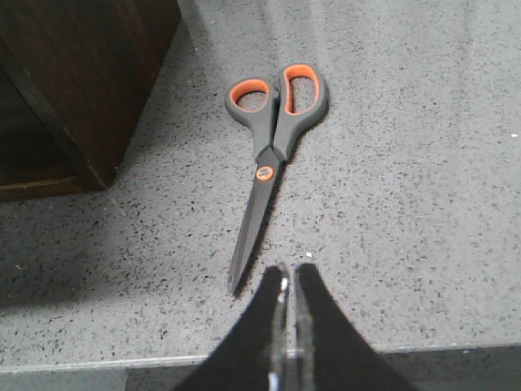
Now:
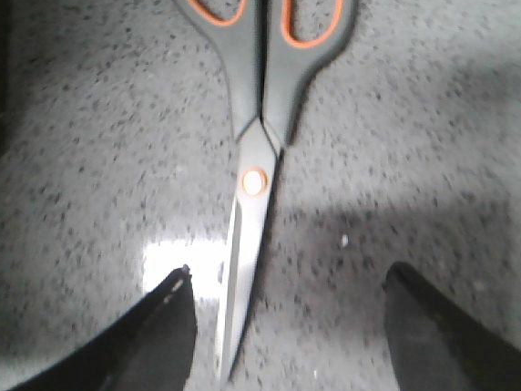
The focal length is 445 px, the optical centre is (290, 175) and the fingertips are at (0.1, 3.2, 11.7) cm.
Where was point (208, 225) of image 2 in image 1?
[233, 207]
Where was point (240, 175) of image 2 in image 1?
[257, 172]
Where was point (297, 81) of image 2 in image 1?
[294, 128]
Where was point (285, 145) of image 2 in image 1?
[286, 159]
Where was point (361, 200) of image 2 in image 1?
[335, 184]
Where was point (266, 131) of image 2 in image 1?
[274, 153]
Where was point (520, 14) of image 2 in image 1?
[419, 98]
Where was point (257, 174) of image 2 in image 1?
[267, 168]
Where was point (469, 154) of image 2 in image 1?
[400, 155]
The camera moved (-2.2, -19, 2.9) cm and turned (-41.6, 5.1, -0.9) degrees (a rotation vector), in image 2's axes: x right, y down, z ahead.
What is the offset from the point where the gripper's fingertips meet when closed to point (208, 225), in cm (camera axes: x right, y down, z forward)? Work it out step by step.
Match in image 1: (233, 207)
Lens distortion: small
Without the rotation = (233, 207) rotated by (41.6, -5.1, 0.9) degrees = (172, -171)
Shift in y = -171 - 225 = -396 px
Pixels from centre = -171 - 175 = -346 px
Depth = (focal length * move down - pixels from centre * move ahead) / shift = (445 * (-19) - (-346) * 2.9) / (-396) = (-8455 - (-1003.4)) / (-396) = -7451.6 / (-396) = 18.8 cm
Right of the camera = (x - centre x) * depth / focal length = (208 - 290) * 18.8 / 445 = -3.5 cm
Down from the camera = (y - centre y) * depth / focal length = (225 - 175) * 18.8 / 445 = 2.1 cm
Offset = (right, down, depth) - fingertips = (-3.5, 2.1, 18.8) - (0.1, 3.2, 11.7) = (-3.6, -1.1, 7.1) cm
Between the fingers? no
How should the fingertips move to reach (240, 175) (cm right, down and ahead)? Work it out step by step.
Match in image 1: (257, 172)
Lens distortion: small
Without the rotation = (257, 172) rotated by (41.6, -5.1, 0.9) degrees = (199, -230)
Shift in y = -230 - 175 = -405 px
Pixels from centre = -230 - 175 = -405 px
Depth = (focal length * move down - pixels from centre * move ahead) / shift = (445 * (-19) - (-405) * 2.9) / (-405) = (-8455 - (-1174.5)) / (-405) = -7280.5 / (-405) = 18.0 cm
Right of the camera = (x - centre x) * depth / focal length = (240 - 290) * 18.0 / 445 = -2.0 cm
Down from the camera = (y - centre y) * depth / focal length = (175 - 175) * 18.0 / 445 = 0.0 cm
Offset = (right, down, depth) - fingertips = (-2.0, 0.0, 18.0) - (0.1, 3.2, 11.7) = (-2.1, -3.2, 6.3) cm
Between the fingers? no
